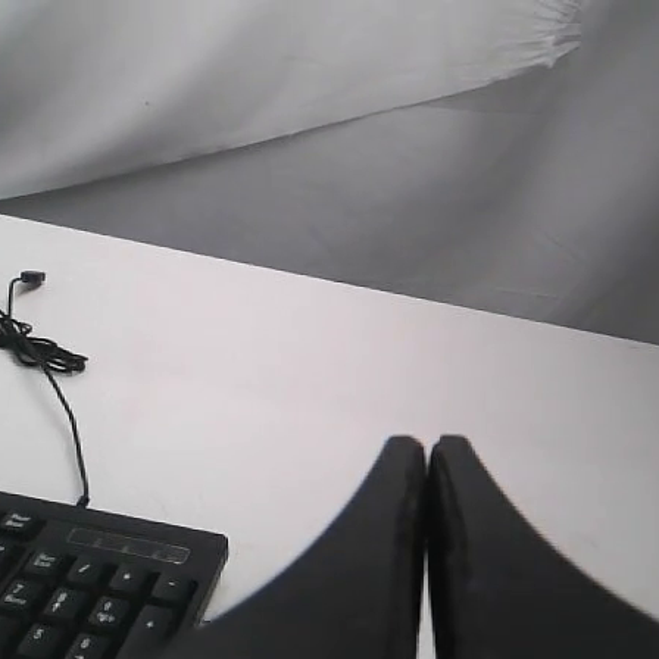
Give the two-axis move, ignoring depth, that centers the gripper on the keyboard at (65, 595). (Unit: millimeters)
left by 149, down by 143

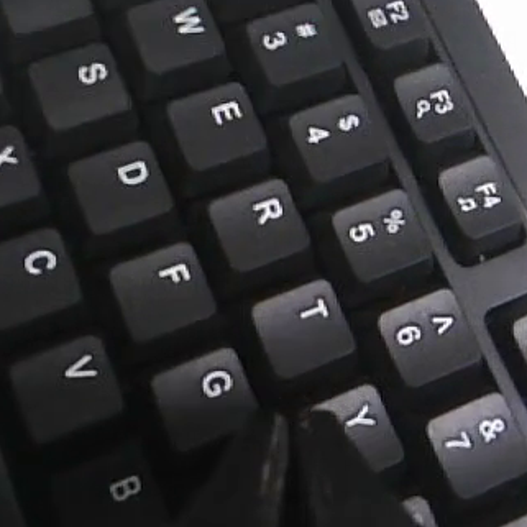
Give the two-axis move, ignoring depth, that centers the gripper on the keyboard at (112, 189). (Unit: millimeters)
left by 28, up by 43

